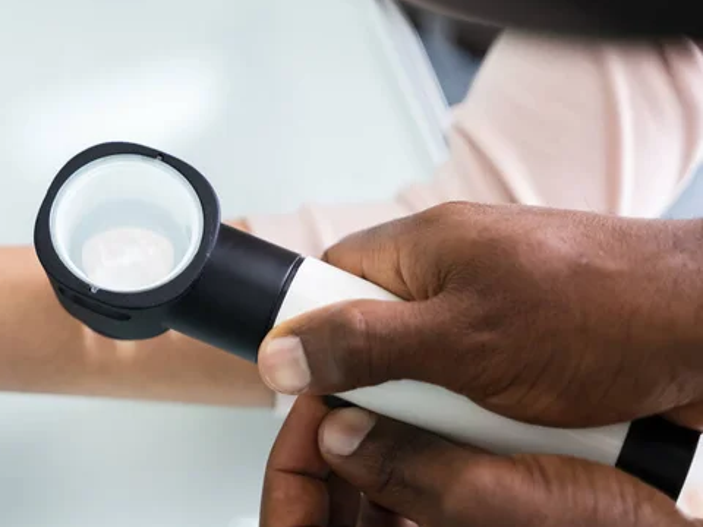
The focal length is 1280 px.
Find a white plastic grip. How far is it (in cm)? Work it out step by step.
Position in the image: (437, 398)
Endpoints: (287, 293), (612, 463)
Span in pixels = √((612 − 287)² + (463 − 293)²) = 367 px
Real span ≈ 9.8 cm
Depth = focal length × real span ÷ span in pixels = 1280 × 9.8 ÷ 367 = 34.2 cm
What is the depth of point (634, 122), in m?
0.449
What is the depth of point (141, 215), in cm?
36.1
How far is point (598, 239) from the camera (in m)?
0.343
